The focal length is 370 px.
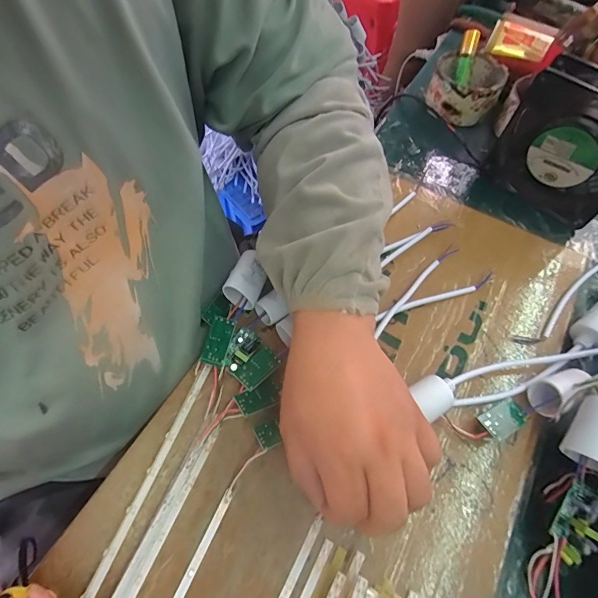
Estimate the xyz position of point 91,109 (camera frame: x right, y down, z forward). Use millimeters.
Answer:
(-110, -100, 198)

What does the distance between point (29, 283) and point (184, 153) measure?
12.2 cm

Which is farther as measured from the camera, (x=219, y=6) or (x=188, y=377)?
(x=188, y=377)

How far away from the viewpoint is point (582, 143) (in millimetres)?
336

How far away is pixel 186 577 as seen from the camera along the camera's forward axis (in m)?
0.24

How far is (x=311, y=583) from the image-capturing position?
240 mm

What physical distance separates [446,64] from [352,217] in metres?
0.35

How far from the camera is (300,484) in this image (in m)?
0.25

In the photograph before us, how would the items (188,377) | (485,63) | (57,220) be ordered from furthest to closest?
(485,63)
(188,377)
(57,220)

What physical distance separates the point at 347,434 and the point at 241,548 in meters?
0.12

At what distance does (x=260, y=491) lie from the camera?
0.876 feet

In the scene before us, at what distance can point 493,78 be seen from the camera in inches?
17.96

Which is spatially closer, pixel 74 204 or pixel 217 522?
pixel 74 204

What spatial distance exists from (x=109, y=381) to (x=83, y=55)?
0.669ft

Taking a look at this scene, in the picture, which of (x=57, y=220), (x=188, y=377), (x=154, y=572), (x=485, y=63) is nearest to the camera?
(x=57, y=220)

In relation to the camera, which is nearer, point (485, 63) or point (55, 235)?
point (55, 235)

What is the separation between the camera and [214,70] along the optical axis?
0.25 m

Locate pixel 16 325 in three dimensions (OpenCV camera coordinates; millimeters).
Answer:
(-175, 16, 231)

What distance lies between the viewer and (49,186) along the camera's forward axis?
204 mm

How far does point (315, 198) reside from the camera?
0.26m

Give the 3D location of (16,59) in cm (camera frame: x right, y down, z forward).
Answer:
(-12.9, -10.9, 17.0)

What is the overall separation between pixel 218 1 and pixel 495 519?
1.253 feet

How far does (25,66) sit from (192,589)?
12.08 inches
